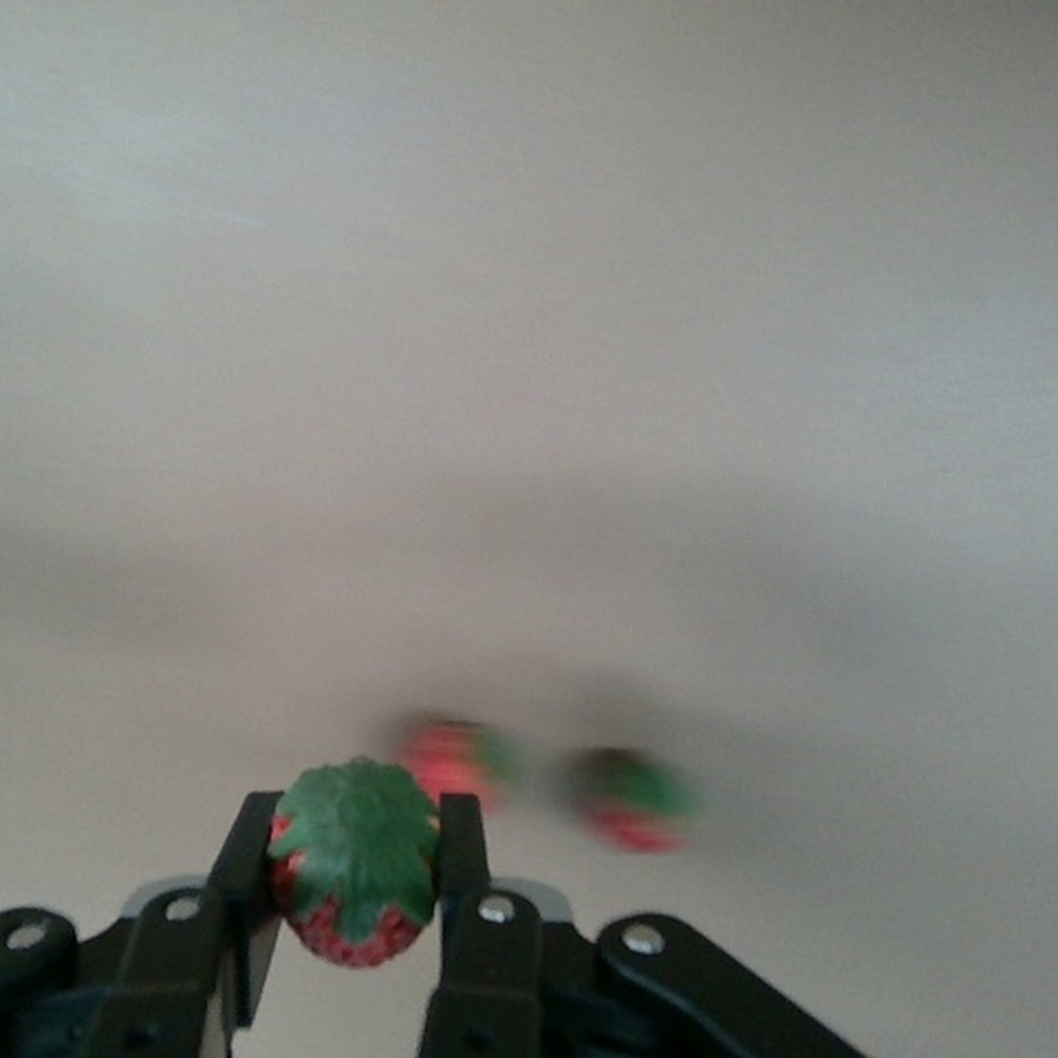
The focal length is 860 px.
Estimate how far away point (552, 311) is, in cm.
26.5
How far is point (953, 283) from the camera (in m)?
0.256
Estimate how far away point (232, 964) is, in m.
0.122
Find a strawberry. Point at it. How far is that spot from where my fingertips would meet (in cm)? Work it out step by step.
Where the fingertips would meet: pixel (366, 843), depth ≈ 16.4 cm
Strawberry: pixel (355, 825), depth ≈ 13.4 cm
Forward = object depth − fingertip depth = 13.4 − 16.4 = -3.0 cm
Right of the fingertips ≈ 0.0 cm
Down from the fingertips ≈ -1.4 cm
Straight-line distance = √(forward² + right² + down²) = √((-3.0)² + 0.0² + (-1.4)²) = 3.3 cm
